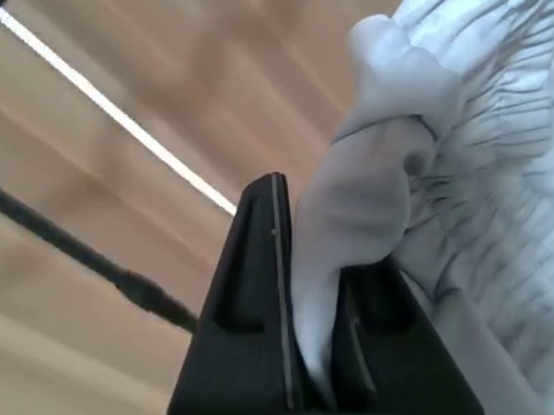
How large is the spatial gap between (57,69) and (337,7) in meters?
0.437

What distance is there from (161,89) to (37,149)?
0.202 metres

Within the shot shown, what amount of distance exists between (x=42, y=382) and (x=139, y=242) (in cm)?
35.0

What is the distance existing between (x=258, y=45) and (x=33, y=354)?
26.56 inches

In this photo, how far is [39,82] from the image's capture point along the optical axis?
629 mm

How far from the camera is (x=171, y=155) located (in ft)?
2.437

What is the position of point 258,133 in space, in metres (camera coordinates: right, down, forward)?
(-0.033, -0.126, 0.789)

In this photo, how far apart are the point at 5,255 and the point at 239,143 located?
42.3cm

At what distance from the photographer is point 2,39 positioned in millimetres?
592

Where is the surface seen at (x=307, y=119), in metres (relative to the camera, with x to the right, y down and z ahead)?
(0.050, -0.153, 0.807)

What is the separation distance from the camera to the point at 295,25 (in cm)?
73.5

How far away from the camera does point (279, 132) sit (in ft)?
2.625

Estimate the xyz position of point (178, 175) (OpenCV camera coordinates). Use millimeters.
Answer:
(-165, -54, 761)

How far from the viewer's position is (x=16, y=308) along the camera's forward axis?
77.0 cm

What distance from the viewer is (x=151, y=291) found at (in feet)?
1.759

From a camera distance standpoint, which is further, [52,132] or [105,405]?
[105,405]

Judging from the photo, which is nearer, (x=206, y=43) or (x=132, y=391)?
(x=206, y=43)

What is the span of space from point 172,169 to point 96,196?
0.419 feet

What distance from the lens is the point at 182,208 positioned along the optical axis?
0.791 meters

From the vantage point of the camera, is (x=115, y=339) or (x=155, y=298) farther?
(x=115, y=339)

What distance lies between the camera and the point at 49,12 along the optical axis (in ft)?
1.975
